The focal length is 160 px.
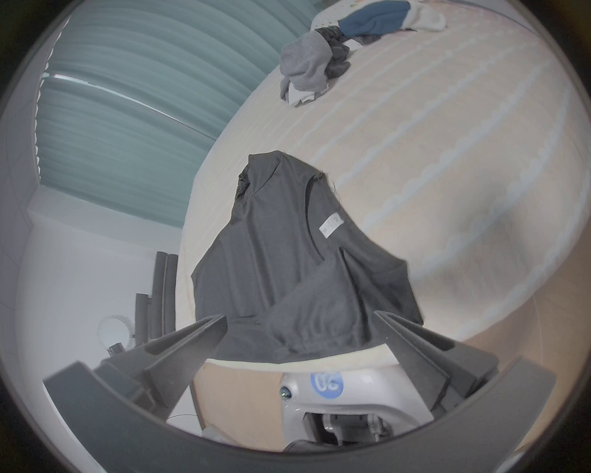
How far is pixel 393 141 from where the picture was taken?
0.569 feet

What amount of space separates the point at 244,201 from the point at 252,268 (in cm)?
17.9

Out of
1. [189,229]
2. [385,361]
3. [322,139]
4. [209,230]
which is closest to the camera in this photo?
[385,361]

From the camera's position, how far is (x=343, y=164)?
223 millimetres

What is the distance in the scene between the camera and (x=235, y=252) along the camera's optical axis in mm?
369

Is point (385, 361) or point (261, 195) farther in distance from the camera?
point (261, 195)

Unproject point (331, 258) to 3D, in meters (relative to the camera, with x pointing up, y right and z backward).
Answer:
(-0.027, 0.045, -0.195)

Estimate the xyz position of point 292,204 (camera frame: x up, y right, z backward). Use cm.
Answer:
(5.4, -0.4, -26.9)

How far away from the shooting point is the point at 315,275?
0.669ft

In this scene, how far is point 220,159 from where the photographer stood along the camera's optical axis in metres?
0.75

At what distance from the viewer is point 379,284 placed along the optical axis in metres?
0.14

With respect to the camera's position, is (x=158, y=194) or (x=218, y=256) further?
(x=158, y=194)

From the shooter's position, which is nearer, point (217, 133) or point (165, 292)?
point (217, 133)

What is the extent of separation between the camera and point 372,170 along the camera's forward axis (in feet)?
0.62

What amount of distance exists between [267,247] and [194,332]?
23.0cm

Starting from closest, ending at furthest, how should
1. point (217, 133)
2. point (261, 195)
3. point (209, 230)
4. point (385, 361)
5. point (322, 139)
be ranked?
point (385, 361) < point (322, 139) < point (261, 195) < point (209, 230) < point (217, 133)

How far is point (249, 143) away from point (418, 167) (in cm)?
53.6

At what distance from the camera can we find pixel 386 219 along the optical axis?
0.17 metres

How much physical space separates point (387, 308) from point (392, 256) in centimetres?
5.3

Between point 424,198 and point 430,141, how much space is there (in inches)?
3.17

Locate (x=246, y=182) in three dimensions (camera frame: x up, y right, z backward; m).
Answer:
(0.143, -0.129, -0.402)

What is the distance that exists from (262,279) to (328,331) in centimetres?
14.1

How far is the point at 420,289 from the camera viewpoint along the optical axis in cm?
12.6
